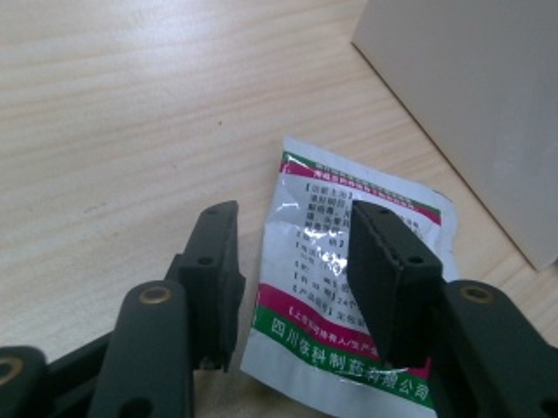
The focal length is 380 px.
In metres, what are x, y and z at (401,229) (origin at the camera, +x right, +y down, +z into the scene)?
(0.027, 0.004, 0.086)

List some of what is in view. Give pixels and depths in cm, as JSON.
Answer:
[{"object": "small sachet", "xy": [342, 288], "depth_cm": 9.5}]

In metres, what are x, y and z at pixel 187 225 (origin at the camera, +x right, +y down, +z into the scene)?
(-0.029, 0.005, 0.117)

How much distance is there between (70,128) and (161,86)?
3.7cm

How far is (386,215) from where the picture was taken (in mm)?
91

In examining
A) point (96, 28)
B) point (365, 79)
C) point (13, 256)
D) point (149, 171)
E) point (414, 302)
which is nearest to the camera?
point (414, 302)

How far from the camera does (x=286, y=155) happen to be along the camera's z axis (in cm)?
12.2

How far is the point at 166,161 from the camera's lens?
12.6 cm

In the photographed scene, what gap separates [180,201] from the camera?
121mm

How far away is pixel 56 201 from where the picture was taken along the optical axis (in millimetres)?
111

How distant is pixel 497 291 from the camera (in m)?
0.071

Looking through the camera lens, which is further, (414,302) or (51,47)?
(51,47)

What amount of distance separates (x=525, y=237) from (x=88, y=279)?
5.70 inches

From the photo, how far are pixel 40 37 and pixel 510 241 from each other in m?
0.192

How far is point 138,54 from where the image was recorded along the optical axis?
0.146 metres

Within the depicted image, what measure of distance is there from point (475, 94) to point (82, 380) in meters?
0.144

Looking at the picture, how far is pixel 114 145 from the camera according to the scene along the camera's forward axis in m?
0.124

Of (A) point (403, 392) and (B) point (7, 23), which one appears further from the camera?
(B) point (7, 23)
